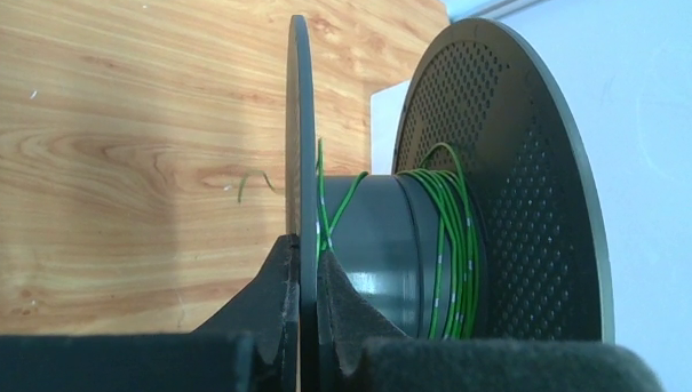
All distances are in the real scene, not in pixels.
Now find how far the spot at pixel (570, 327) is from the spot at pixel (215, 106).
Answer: 37.1 cm
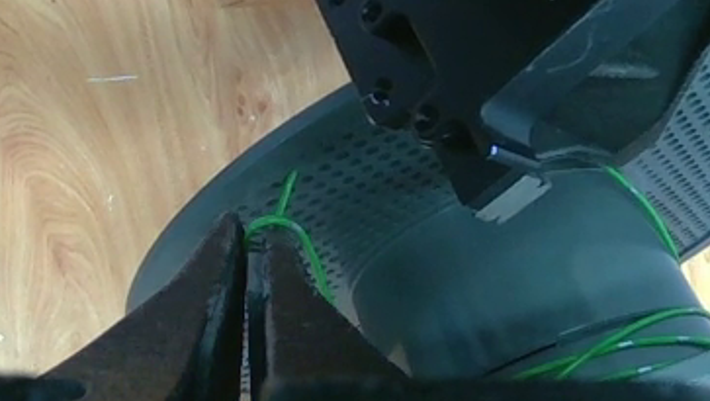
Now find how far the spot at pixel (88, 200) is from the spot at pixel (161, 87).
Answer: 6.1 cm
